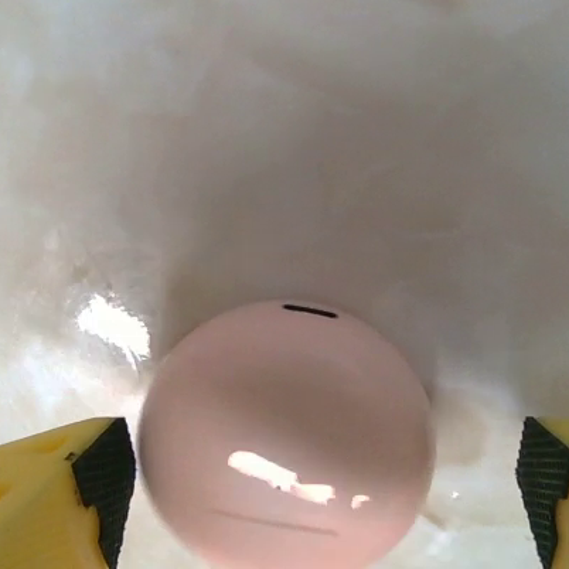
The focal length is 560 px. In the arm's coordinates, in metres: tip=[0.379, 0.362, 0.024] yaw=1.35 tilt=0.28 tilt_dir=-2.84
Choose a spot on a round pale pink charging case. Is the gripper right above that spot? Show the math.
Round pale pink charging case: at (288, 442)
Spot straight below the gripper: (328, 445)
Offset right in the image ~ -0.005 m
Offset up in the image ~ 0.007 m
Image right, in the arm's axes = (cos(yaw), sin(yaw)) = (cos(1.35), sin(1.35)) = (0.219, 0.976)
Image up, in the arm's axes = (-sin(yaw), cos(yaw)) = (-0.976, 0.219)
Move = offset right * image right + offset up * image up = -0.005 * (0.219, 0.976) + 0.007 * (-0.976, 0.219) = (-0.008, -0.003) m
Goal = tip + move = (0.379, 0.362) + (-0.008, -0.003) = (0.371, 0.359) m
Length of the move = sqrt((-0.008)**2 + (-0.003)**2) = 0.009 m
Lined up (within 0.02 m)? 0.009 < 0.02, so yes
